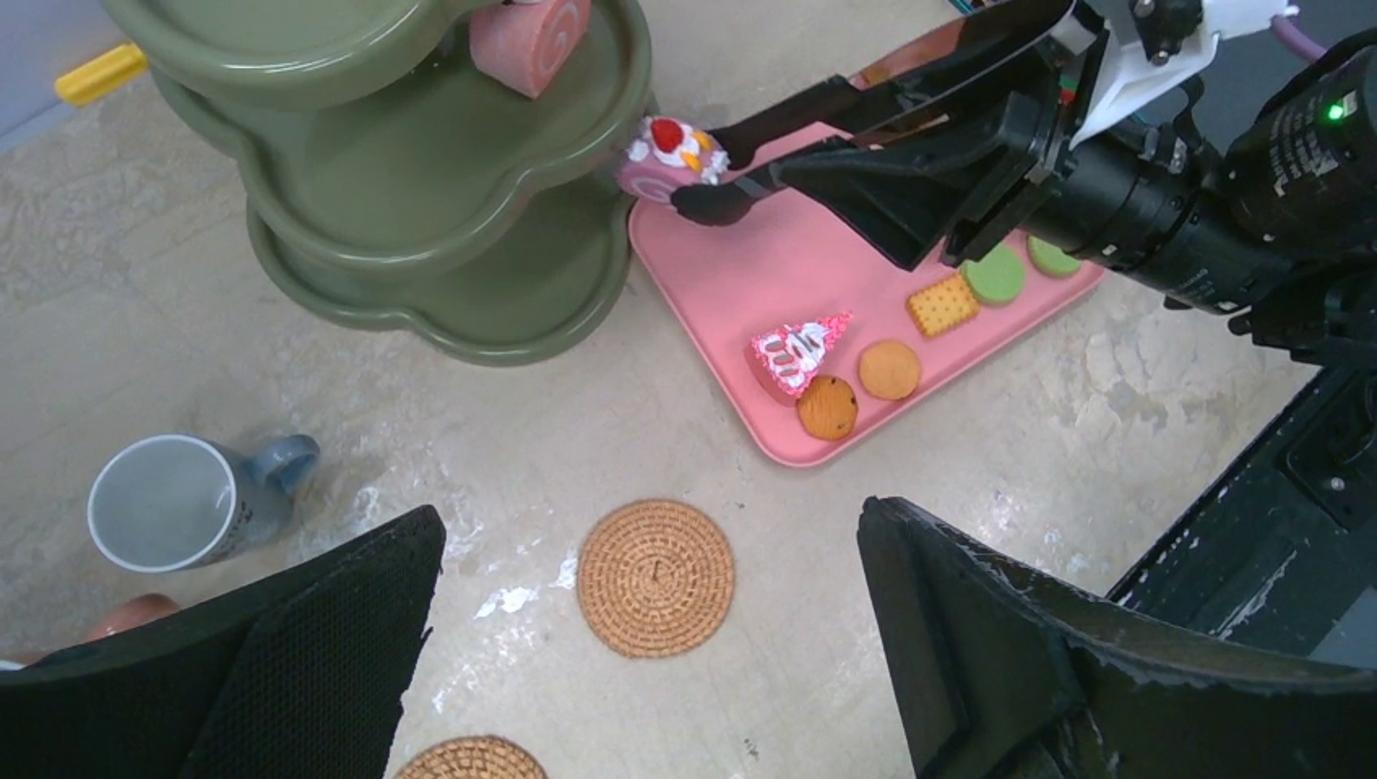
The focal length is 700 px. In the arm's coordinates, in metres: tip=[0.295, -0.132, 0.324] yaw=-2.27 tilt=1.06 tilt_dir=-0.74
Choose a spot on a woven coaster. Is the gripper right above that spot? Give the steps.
Woven coaster: pixel (655, 576)
Going straight down, the gripper lands at: (647, 544)
Error right in the image: about 0.006 m
Error up in the image: about -0.020 m
Image right, in the arm's axes = (cos(yaw), sin(yaw)) = (cos(-2.27), sin(-2.27)) = (-0.644, -0.765)
Image up, in the arm's axes = (-sin(yaw), cos(yaw)) = (0.765, -0.644)
Move = error right * image right + error up * image up = 0.006 * (-0.644, -0.765) + (-0.020) * (0.765, -0.644) = (-0.019, 0.008) m
Goal = tip + move = (0.295, -0.132) + (-0.019, 0.008) = (0.276, -0.124) m
Distance to move = sqrt((-0.019)^2 + 0.008^2) = 0.021 m
Lined up (within 0.02 m)? 0.021 >= 0.02, so no
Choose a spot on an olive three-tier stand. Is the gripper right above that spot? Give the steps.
Olive three-tier stand: pixel (374, 171)
Going straight down, the gripper lands at: (647, 544)
Error right in the image: about -0.140 m
Error up in the image: about 0.179 m
Image right, in the arm's axes = (cos(yaw), sin(yaw)) = (cos(-2.27), sin(-2.27)) = (-0.644, -0.765)
Image up, in the arm's axes = (-sin(yaw), cos(yaw)) = (0.765, -0.644)
Move = error right * image right + error up * image up = -0.140 * (-0.644, -0.765) + 0.179 * (0.765, -0.644) = (0.227, -0.008) m
Goal = tip + move = (0.295, -0.132) + (0.227, -0.008) = (0.522, -0.140) m
Distance to move = sqrt(0.227^2 + (-0.008)^2) = 0.227 m
Lined up (within 0.02 m)? 0.227 >= 0.02, so no
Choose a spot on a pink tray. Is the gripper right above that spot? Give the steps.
Pink tray: pixel (731, 268)
Going straight down, the gripper lands at: (647, 544)
Error right in the image: about 0.056 m
Error up in the image: about 0.190 m
Image right, in the arm's axes = (cos(yaw), sin(yaw)) = (cos(-2.27), sin(-2.27)) = (-0.644, -0.765)
Image up, in the arm's axes = (-sin(yaw), cos(yaw)) = (0.765, -0.644)
Move = error right * image right + error up * image up = 0.056 * (-0.644, -0.765) + 0.190 * (0.765, -0.644) = (0.109, -0.165) m
Goal = tip + move = (0.295, -0.132) + (0.109, -0.165) = (0.404, -0.297) m
Distance to move = sqrt(0.109^2 + (-0.165)^2) = 0.198 m
Lined up (within 0.02 m)? 0.198 >= 0.02, so no
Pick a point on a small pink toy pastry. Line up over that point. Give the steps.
Small pink toy pastry: pixel (658, 150)
Going straight down, the gripper lands at: (647, 544)
Error right in the image: about 0.001 m
Error up in the image: about 0.202 m
Image right, in the arm's axes = (cos(yaw), sin(yaw)) = (cos(-2.27), sin(-2.27)) = (-0.644, -0.765)
Image up, in the arm's axes = (-sin(yaw), cos(yaw)) = (0.765, -0.644)
Move = error right * image right + error up * image up = 0.001 * (-0.644, -0.765) + 0.202 * (0.765, -0.644) = (0.154, -0.131) m
Goal = tip + move = (0.295, -0.132) + (0.154, -0.131) = (0.449, -0.263) m
Distance to move = sqrt(0.154^2 + (-0.131)^2) = 0.202 m
Already lined up (within 0.02 m)? 0.202 >= 0.02, so no
